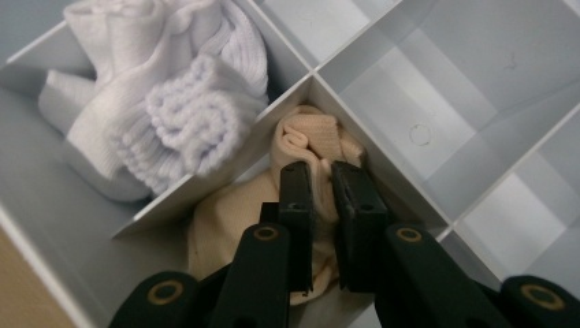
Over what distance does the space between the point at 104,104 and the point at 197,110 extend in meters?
0.03

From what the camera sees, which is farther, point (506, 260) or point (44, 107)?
point (506, 260)

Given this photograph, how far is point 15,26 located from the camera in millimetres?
151

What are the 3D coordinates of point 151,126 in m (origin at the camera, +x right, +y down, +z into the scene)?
(-0.039, -0.011, 0.084)

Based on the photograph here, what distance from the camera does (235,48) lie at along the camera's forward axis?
10.0cm

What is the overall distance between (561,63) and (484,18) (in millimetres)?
33

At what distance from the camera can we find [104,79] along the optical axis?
98 mm

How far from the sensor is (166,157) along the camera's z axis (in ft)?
0.29

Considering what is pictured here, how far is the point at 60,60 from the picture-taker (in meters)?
0.10

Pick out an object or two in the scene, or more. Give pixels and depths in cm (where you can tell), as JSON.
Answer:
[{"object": "white ribbed sock", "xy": [171, 103], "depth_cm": 8.0}, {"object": "beige sock", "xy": [240, 224]}]

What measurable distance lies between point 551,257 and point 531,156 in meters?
0.05

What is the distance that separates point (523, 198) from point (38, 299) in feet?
0.75

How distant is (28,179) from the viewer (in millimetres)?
73

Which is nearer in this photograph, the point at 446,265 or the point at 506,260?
the point at 446,265

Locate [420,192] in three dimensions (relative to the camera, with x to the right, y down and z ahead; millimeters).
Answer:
(39, 8, 87)

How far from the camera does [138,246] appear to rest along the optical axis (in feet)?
0.30

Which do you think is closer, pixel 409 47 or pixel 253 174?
pixel 253 174

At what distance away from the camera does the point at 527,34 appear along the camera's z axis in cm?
11.3
